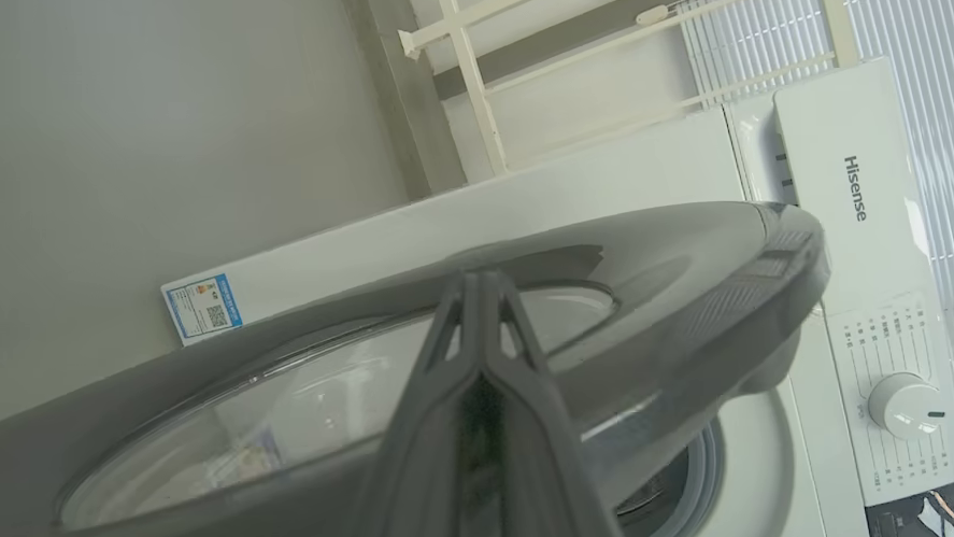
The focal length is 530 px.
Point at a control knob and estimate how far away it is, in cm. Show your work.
Pixel: (899, 401)
Endpoints: (875, 386), (939, 426)
Span in the image = √((939 - 875)² + (426 - 386)²) = 75 px
True span ≈ 6.3 cm
Depth = focal length · true span / span in the image = 530 · 6.3 / 75 = 44.5 cm
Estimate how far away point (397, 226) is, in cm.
53.4
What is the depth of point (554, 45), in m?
1.353
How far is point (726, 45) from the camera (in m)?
1.252
